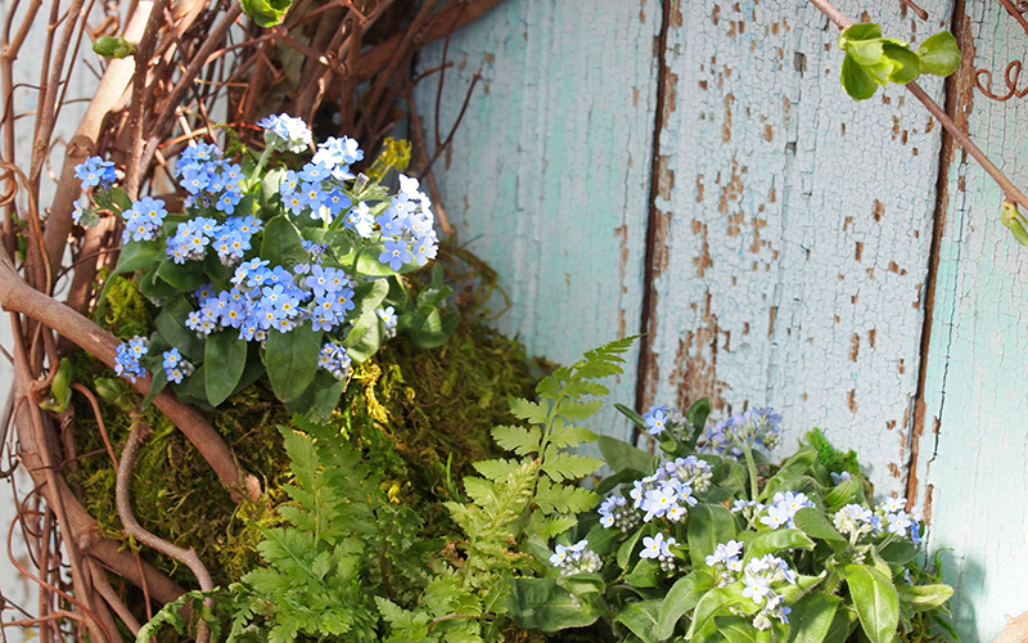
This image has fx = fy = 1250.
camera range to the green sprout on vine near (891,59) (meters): 0.405
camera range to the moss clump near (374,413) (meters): 0.525
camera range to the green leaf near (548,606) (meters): 0.476
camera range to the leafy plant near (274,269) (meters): 0.483
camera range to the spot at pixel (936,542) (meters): 0.511
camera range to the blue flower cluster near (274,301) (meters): 0.480
